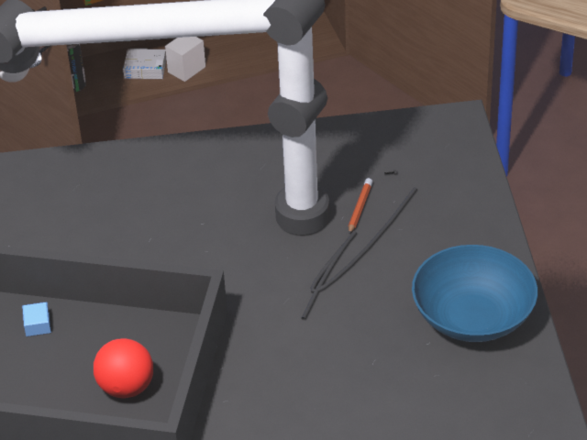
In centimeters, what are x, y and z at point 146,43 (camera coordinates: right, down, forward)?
(-34.5, -41.4, 408.1)

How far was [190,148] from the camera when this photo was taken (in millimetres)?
2435

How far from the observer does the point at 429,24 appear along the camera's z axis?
3.732 meters

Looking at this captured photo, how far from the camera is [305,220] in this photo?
2.279 m

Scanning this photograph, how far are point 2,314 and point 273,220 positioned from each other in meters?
0.381

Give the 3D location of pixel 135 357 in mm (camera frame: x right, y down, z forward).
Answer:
(-188, 164, 2064)

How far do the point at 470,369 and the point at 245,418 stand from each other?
11.13 inches

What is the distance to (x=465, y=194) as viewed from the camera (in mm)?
2347

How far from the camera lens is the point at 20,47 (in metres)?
2.131

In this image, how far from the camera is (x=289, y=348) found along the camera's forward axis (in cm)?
215.8

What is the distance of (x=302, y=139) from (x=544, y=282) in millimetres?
1407

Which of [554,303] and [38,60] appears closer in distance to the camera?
[38,60]

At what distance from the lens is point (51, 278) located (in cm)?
220.5

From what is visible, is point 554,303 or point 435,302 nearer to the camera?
point 435,302

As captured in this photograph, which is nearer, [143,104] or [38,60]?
[38,60]

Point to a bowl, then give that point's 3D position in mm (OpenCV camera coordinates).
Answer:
[474, 292], at (230, 93, 2210)

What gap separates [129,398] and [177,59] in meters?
1.929

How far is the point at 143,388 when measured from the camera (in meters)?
2.081

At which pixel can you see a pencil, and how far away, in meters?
[359, 204], 2.326 meters
